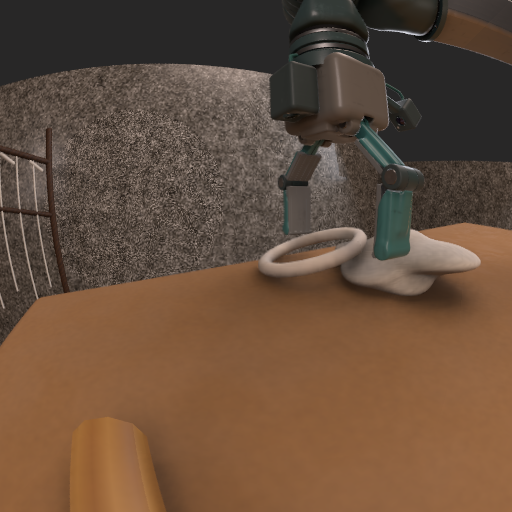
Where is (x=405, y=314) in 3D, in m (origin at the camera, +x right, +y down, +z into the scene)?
(0.089, 0.035, 0.137)

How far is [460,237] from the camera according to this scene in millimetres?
349

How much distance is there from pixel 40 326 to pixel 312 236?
256 millimetres

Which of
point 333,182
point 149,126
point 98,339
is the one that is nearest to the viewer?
point 98,339

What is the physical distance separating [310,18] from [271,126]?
196.5cm

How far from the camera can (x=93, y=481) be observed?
32mm

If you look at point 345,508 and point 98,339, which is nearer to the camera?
point 345,508

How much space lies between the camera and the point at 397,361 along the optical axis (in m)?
0.097

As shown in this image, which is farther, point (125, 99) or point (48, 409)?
point (125, 99)

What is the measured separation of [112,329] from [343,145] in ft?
8.354

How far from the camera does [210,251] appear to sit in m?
1.887

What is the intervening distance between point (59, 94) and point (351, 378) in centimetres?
204.4

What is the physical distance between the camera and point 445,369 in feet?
0.278

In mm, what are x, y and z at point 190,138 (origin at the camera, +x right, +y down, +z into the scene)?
(-450, -808, 1654)

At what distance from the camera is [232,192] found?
6.145ft

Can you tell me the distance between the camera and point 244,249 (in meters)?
2.006

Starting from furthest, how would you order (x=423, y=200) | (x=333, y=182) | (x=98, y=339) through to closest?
(x=423, y=200) > (x=333, y=182) > (x=98, y=339)

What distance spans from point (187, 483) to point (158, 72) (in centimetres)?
203.3

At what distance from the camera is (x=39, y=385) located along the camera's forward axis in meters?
0.080

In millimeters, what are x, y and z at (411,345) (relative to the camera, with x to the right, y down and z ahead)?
(75, 43, 107)

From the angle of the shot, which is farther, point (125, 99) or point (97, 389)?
point (125, 99)

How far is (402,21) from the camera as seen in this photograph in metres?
0.136

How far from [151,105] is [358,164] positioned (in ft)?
6.378
